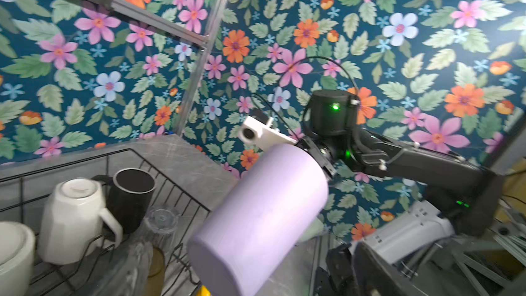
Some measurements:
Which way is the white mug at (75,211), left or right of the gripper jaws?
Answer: The white mug at (75,211) is positioned to the gripper's left.
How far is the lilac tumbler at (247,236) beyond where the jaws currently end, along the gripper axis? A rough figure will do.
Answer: In the pointing direction, the distance still to close between the jaws and the lilac tumbler at (247,236) is 5 cm.
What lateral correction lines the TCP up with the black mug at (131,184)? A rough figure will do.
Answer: The off-center distance of the black mug at (131,184) from the gripper centerline is 23 cm to the left.
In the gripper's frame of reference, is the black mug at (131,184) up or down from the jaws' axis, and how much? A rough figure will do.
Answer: The up/down offset of the black mug at (131,184) from the tool axis, in the gripper frame, is 18 cm down.
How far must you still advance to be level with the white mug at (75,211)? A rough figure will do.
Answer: The along-axis distance from the fingertips to the white mug at (75,211) works out to 18 cm.
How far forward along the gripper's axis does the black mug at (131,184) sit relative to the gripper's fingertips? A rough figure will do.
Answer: Counting only the direction the gripper points, the black mug at (131,184) is ahead of the jaw tips by 27 cm.
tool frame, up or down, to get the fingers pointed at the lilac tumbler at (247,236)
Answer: To aim directly at the lilac tumbler at (247,236), the end effector must shift, in its own frame, down.
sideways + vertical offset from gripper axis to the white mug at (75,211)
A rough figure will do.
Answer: To line the gripper up with the white mug at (75,211) in its own frame, it should move 26 cm to the left and 15 cm down.
